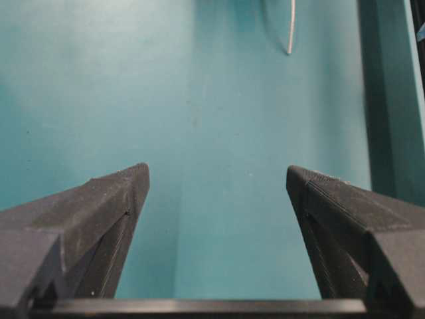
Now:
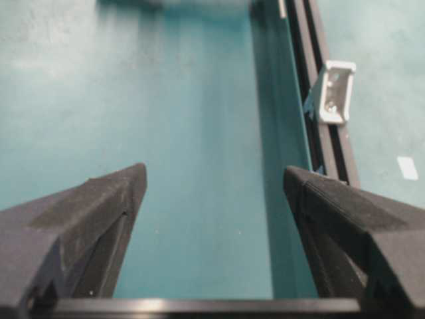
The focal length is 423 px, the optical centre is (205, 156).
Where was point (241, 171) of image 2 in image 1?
[341, 109]
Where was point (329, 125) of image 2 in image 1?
out of view
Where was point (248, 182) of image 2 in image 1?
[348, 121]
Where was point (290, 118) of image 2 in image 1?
[397, 46]
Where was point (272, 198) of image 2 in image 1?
[376, 140]
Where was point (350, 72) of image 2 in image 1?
out of view
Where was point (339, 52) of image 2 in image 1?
out of view
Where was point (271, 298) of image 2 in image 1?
hidden
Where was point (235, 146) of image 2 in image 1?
[334, 79]
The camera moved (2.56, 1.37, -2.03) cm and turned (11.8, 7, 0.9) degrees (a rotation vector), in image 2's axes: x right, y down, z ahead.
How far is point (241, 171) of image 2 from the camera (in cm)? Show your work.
Same point in image 1: (341, 109)
Lens distortion: small
Without the rotation = (341, 109) rotated by (-11.8, -7, -0.9) degrees = (285, 195)
Shift in x = 285 - 241 = 44 px
Pixels from centre = 285 - 205 = 80 px
Depth = (focal length * move right - pixels from centre * move ahead) / shift = (423 * 2.56 - 80 * (-2.03)) / 44 = (1082.88 - (-162.4)) / 44 = 1245.28 / 44 = 28.3 cm
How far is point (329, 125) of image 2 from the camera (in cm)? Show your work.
Same point in image 1: out of view, so can't triangulate
Estimated depth ≈ 27.0 cm
